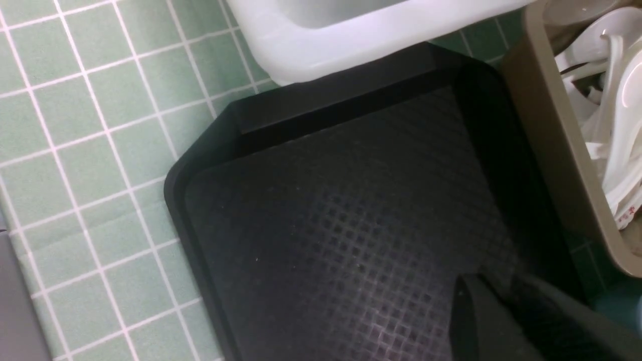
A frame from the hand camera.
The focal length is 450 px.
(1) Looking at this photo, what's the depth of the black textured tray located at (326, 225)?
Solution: Maybe 374 mm.
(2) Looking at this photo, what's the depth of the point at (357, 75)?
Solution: Maybe 367 mm.
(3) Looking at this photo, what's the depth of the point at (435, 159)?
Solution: Maybe 400 mm.
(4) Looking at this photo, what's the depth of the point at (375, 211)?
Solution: Maybe 384 mm.
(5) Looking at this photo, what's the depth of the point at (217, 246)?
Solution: Maybe 354 mm.
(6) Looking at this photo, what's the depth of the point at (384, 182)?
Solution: Maybe 388 mm.
